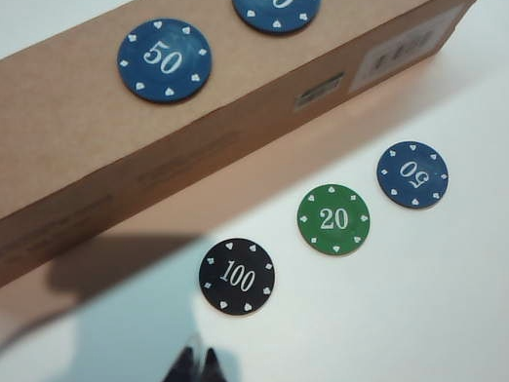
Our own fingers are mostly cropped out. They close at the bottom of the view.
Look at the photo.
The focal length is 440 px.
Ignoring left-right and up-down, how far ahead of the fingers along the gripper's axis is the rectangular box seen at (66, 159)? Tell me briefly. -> Approx. 9.1 cm.
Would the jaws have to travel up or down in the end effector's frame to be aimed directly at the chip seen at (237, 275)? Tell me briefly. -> Move down.
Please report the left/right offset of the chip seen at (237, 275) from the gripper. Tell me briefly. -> Looks like 0.7 cm right.
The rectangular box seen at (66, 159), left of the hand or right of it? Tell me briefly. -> I'm going with left.
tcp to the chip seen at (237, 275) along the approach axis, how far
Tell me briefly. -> 11.2 cm or so.
